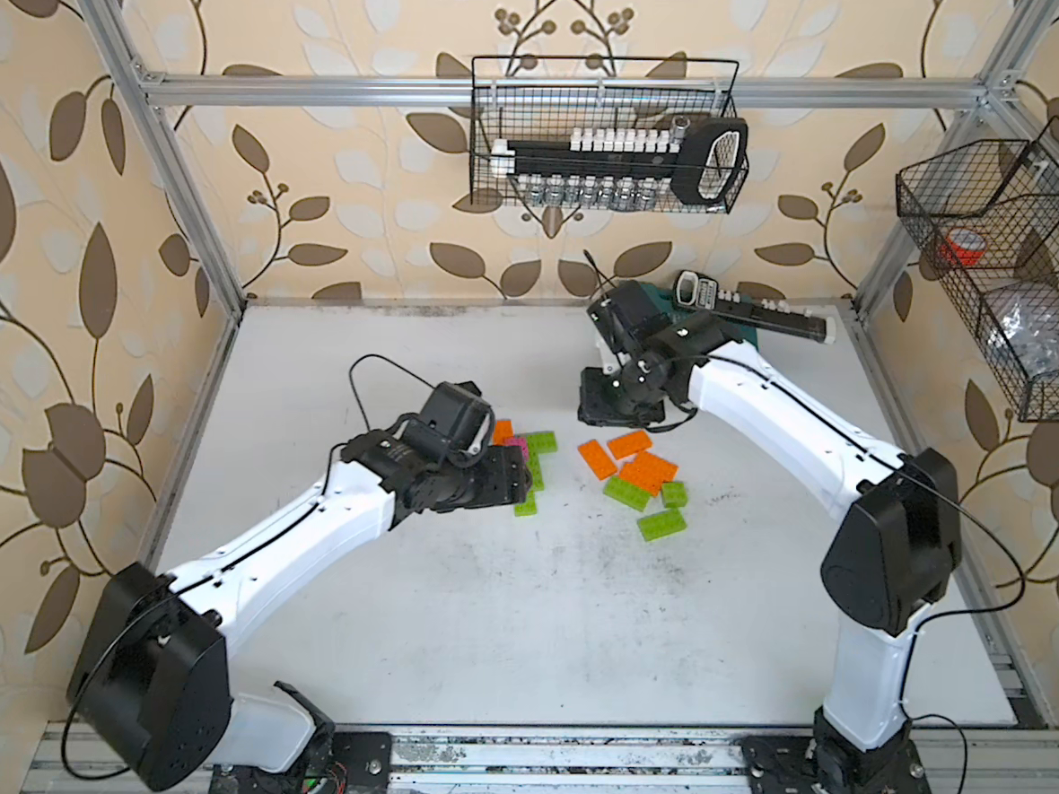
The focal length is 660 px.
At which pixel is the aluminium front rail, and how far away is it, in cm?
(649, 772), 76.7 cm
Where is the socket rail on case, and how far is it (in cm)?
(692, 290), 116.1 cm
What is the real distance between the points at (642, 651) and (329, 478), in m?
0.508
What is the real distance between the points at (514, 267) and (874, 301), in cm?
66.9
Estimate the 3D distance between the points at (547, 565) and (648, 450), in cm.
24.6
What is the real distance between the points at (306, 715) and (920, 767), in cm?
68.4
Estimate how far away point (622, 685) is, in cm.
82.2
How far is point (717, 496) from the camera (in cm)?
98.0
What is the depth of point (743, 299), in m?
1.163
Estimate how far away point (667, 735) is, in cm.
78.4
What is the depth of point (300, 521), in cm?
51.0
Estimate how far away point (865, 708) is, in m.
0.611
